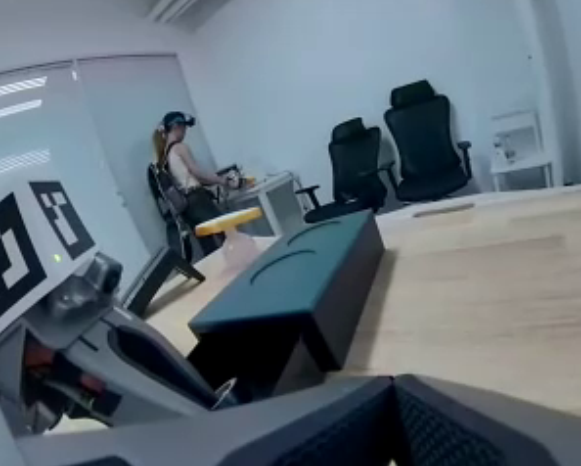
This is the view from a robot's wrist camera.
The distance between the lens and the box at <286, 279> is 0.31 meters.
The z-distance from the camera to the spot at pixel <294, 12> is 2.37 meters.
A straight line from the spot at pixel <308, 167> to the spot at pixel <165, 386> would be 2.81 meters long.
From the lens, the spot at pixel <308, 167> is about 2.89 meters away.
